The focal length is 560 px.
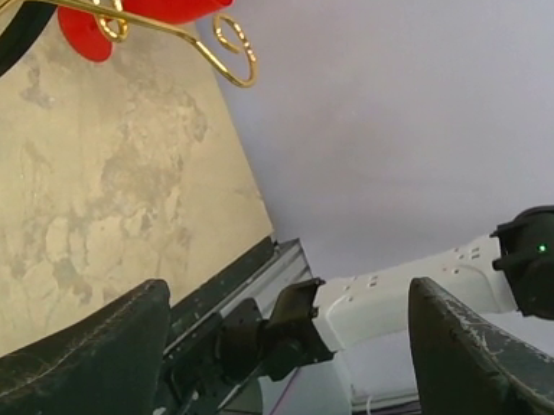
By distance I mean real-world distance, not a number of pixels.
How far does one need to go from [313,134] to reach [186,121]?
0.20 m

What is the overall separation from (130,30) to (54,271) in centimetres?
33.7

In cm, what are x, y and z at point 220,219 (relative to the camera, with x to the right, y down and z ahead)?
(-7.5, 1.6, 75.6)

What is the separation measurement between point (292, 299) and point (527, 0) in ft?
1.59

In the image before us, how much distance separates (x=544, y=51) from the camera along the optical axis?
0.70 m

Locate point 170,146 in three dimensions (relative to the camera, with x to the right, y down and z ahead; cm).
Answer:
(-13.0, -7.6, 70.4)

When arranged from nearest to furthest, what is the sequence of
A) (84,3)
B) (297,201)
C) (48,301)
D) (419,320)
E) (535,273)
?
(419,320)
(84,3)
(535,273)
(48,301)
(297,201)

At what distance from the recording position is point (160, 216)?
2.130ft

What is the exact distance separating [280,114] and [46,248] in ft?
1.51

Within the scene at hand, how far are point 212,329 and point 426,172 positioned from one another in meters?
0.38

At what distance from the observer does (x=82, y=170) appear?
1.857ft

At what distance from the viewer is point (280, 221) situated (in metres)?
0.92

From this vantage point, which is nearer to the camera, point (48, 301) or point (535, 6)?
point (48, 301)

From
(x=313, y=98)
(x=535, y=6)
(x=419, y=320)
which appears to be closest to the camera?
(x=419, y=320)

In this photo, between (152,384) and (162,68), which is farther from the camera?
(162,68)

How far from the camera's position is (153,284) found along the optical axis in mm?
139

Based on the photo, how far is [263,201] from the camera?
924mm

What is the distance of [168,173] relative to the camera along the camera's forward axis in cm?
68.3

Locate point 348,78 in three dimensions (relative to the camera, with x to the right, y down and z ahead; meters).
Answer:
(0.105, -0.190, 0.816)

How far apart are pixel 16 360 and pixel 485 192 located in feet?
2.52

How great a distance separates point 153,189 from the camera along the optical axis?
0.65 meters

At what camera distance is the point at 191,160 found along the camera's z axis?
73.5cm

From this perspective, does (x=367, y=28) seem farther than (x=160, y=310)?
Yes
